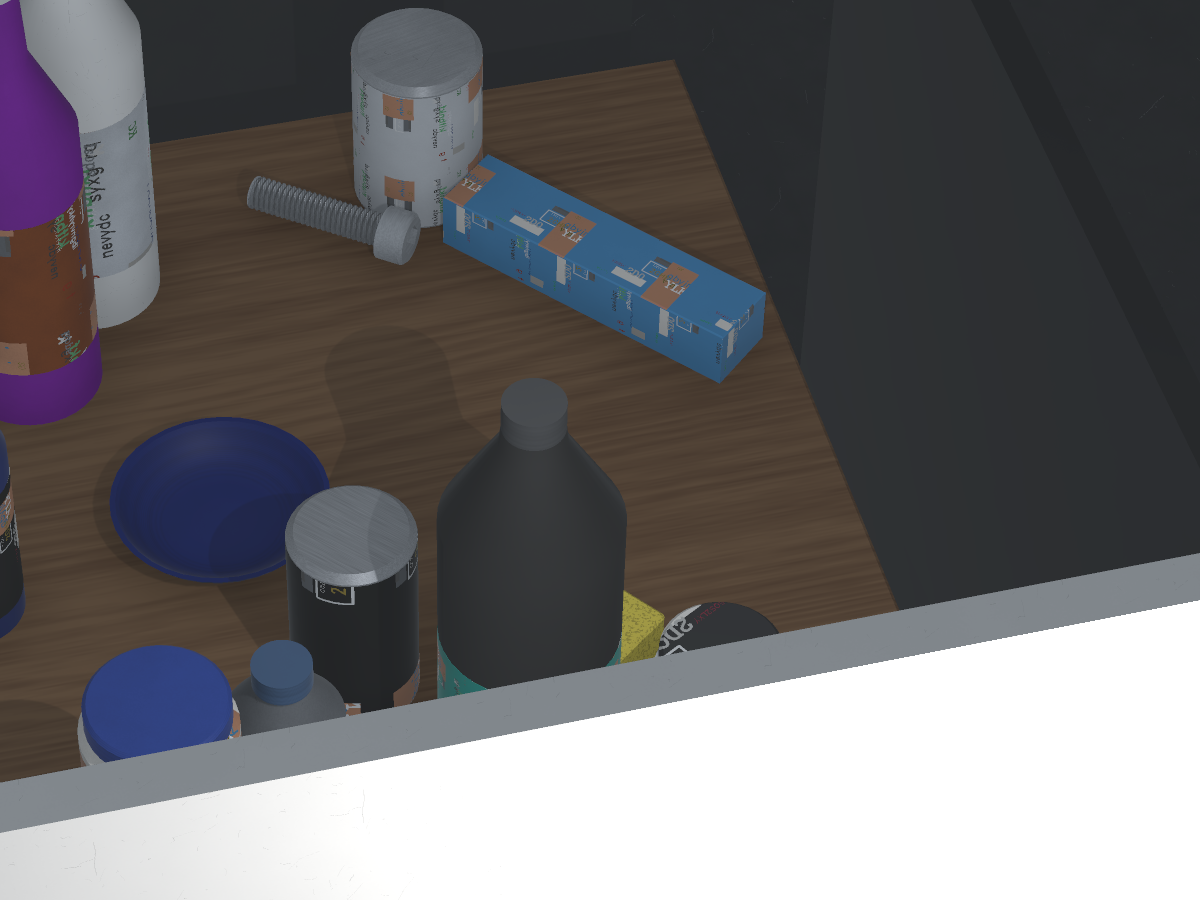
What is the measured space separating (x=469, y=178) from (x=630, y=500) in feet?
0.76

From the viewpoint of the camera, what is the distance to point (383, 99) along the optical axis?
2.22 meters

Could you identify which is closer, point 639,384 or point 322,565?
point 322,565

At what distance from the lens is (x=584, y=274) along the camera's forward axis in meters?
2.23

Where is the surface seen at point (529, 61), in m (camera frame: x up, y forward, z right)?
(0.248, 2.541, -0.045)

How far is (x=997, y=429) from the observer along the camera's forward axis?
2.23m

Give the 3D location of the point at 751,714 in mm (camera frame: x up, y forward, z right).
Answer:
(-89, 1338, 51)

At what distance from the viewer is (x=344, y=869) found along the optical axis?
52.84 inches

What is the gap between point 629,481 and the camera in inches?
85.26

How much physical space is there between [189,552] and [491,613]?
33.7cm

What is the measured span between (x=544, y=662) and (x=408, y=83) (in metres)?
0.48

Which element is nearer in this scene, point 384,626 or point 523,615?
point 523,615

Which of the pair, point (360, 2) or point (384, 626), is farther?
point (360, 2)

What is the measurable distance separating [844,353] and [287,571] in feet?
2.10

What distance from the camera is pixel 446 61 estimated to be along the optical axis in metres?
2.23

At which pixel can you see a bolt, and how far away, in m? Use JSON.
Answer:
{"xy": [340, 218], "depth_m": 2.266}

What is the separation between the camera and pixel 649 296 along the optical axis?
7.242ft

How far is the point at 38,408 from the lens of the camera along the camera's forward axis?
7.128 feet

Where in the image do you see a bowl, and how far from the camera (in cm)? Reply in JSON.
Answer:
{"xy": [213, 498], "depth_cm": 214.4}
